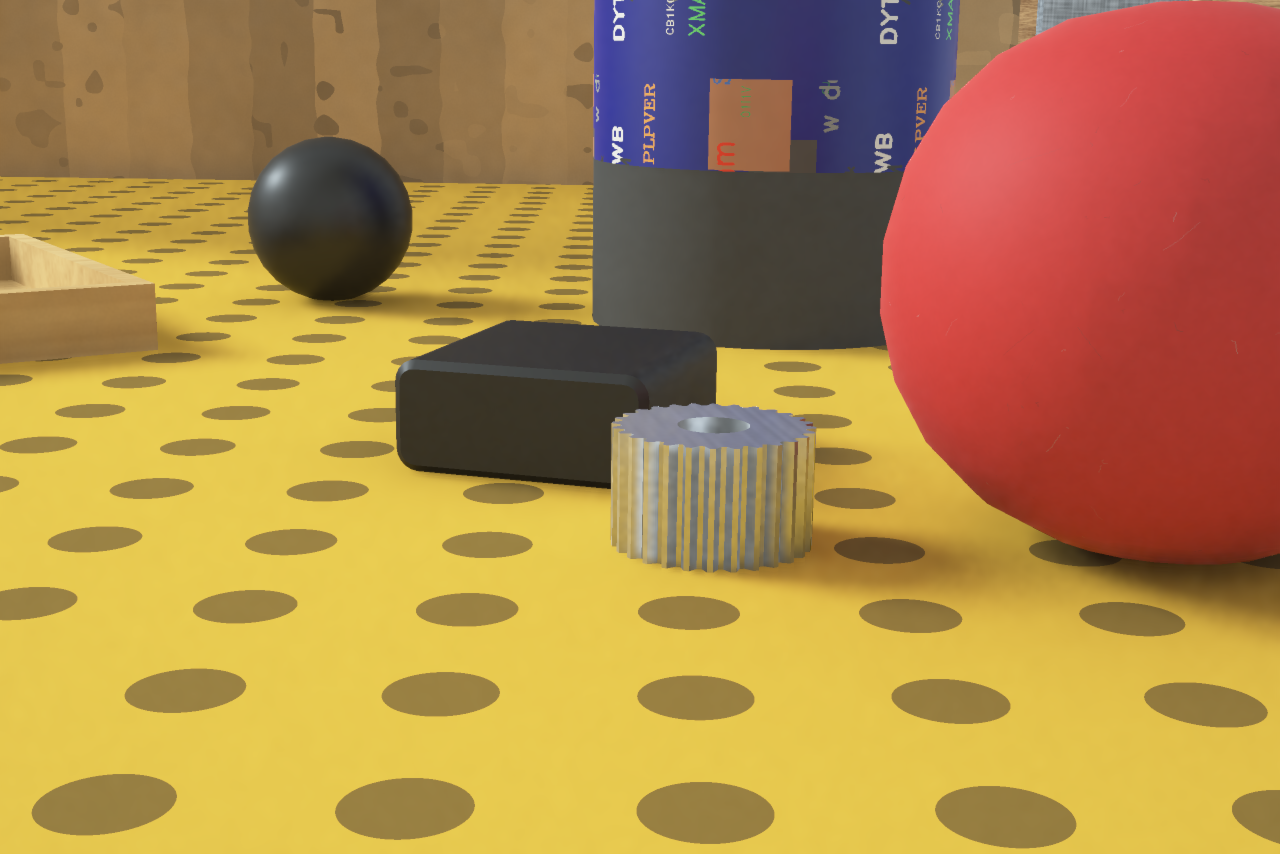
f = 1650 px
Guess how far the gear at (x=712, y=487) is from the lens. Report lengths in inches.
8.4 inches from the camera.
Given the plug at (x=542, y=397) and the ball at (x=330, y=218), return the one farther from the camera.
My answer is the ball.
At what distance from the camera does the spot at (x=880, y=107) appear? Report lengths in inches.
Close to 14.6 inches.
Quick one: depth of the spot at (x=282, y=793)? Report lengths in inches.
Maybe 5.9 inches.
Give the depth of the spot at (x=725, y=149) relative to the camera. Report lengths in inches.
Estimated at 14.5 inches.
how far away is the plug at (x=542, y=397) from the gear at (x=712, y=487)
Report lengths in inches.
Somewhere around 2.0 inches.
